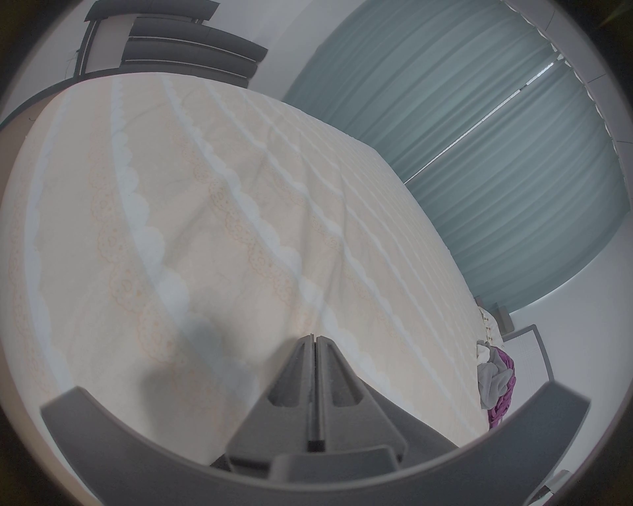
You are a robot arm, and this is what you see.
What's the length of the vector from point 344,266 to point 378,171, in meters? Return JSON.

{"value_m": 0.611}

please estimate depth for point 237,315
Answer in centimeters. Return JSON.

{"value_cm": 8.9}

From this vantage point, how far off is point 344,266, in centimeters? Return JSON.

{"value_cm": 16.7}

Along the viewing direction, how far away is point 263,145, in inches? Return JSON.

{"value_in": 7.5}

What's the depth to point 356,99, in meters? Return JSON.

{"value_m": 1.209}

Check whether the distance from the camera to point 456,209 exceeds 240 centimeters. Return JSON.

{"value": false}

